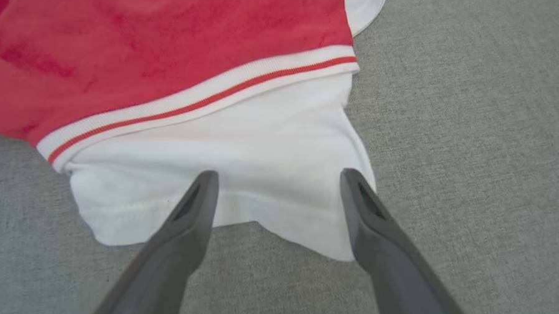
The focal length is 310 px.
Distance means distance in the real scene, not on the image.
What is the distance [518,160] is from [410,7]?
11.4cm

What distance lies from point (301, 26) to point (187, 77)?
64 millimetres

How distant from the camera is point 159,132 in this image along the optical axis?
145 millimetres

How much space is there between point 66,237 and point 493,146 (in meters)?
0.210

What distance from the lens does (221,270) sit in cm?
13.2

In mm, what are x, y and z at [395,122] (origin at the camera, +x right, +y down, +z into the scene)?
(59, -18, 156)

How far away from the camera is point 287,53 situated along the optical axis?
0.159 meters

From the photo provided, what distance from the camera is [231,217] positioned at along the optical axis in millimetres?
139

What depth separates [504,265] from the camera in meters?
0.127

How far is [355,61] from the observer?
162mm

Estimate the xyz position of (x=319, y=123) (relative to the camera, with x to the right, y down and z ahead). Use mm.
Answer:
(20, -17, 150)

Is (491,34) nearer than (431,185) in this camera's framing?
No

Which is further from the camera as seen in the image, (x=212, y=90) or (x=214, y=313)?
(x=212, y=90)

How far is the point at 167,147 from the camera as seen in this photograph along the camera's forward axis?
136mm

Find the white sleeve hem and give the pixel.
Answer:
(239,172)

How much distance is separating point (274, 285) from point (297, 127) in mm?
74

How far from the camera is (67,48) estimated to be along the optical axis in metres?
0.163
